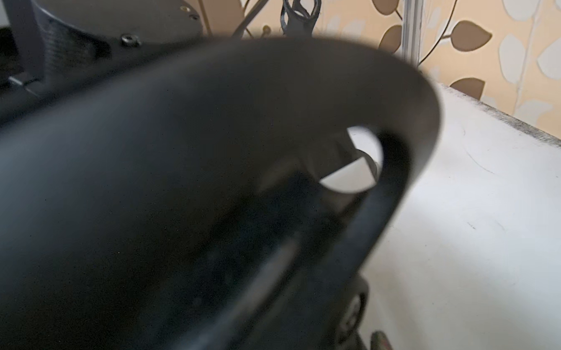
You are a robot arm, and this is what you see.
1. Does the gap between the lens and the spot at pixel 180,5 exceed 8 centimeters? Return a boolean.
true
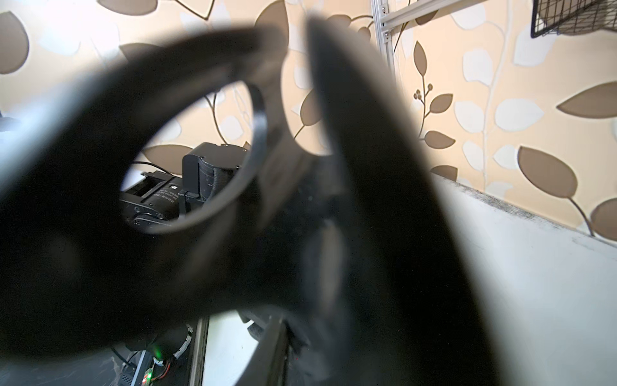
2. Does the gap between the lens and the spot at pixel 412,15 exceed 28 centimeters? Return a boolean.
true
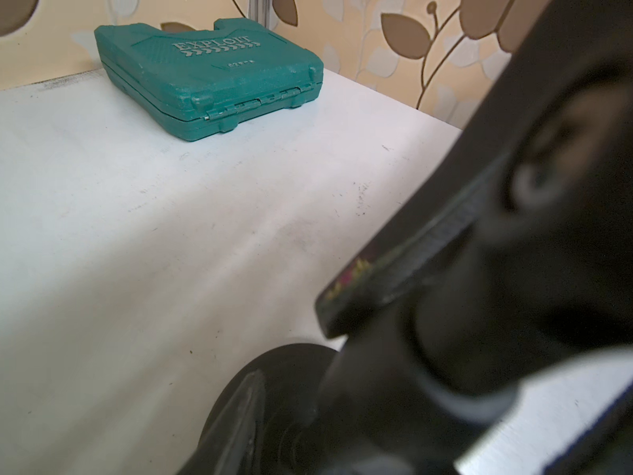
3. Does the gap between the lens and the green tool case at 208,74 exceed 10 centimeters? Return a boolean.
true
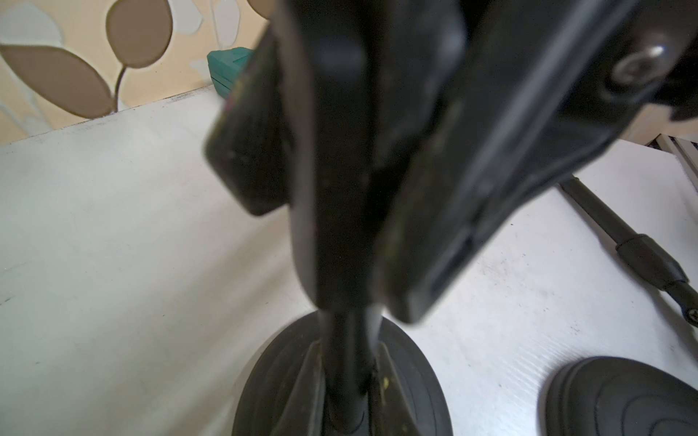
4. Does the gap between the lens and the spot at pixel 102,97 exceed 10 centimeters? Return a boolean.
true
